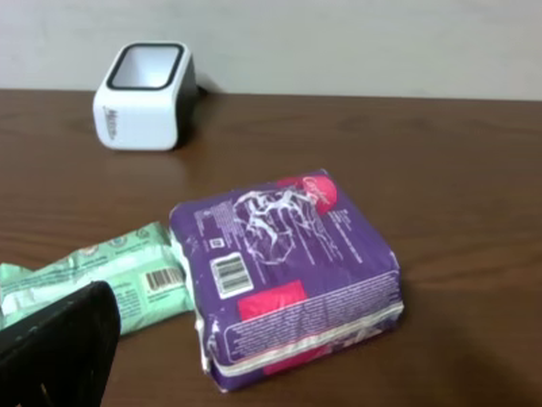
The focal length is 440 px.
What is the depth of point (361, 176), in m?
0.434
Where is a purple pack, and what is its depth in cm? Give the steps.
Location: (292, 272)
Endpoints: (195, 299), (390, 251)
Apparent size = sqrt((390 - 195)^2 + (299 - 251)^2) = 201 px
Physical size ≈ 11.3 cm
Depth = focal length * physical size / apparent size = 440 * 11.3 / 201 = 24.7 cm
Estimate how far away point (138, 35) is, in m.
0.565
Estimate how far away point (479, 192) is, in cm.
41.2
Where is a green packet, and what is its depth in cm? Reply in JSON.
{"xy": [134, 260], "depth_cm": 28.5}
